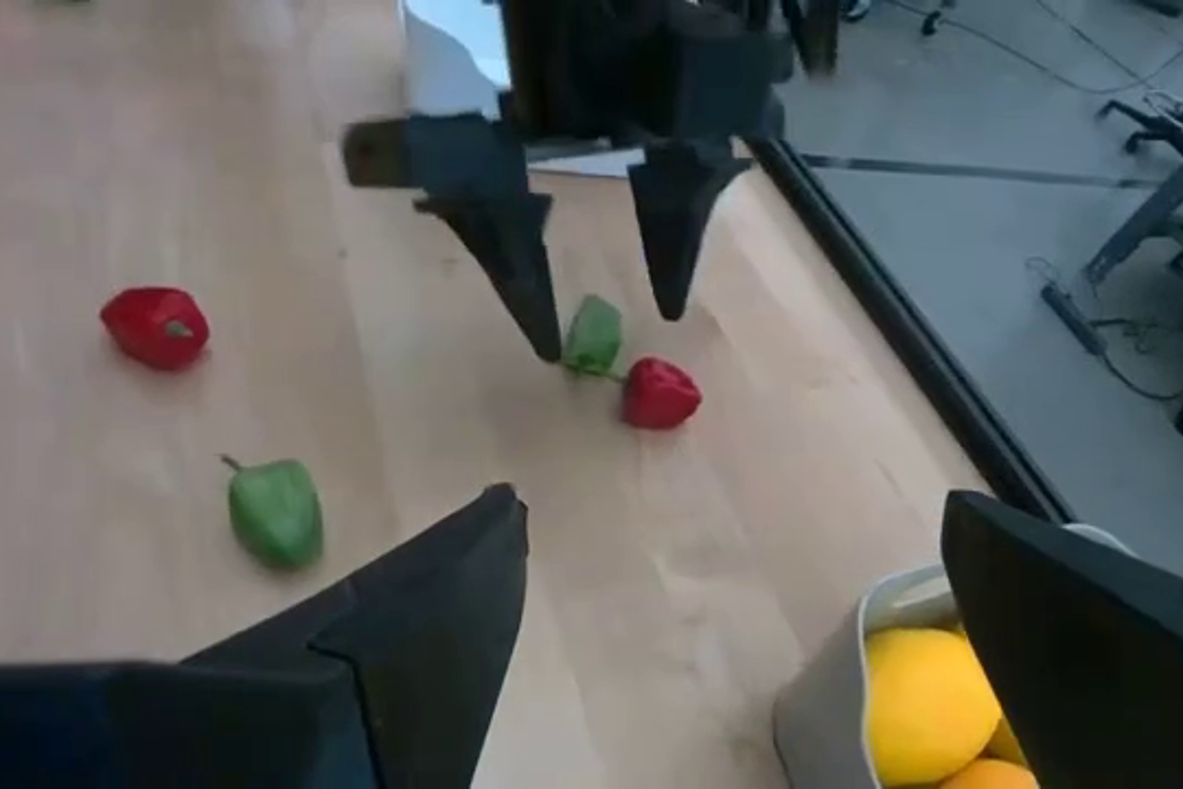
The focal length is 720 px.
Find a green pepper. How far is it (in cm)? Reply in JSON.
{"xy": [277, 511], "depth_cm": 23.6}
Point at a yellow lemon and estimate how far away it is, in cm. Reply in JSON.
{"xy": [934, 704], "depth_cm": 23.5}
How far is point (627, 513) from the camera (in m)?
0.305
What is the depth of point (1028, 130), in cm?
300.4
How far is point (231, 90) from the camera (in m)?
0.395
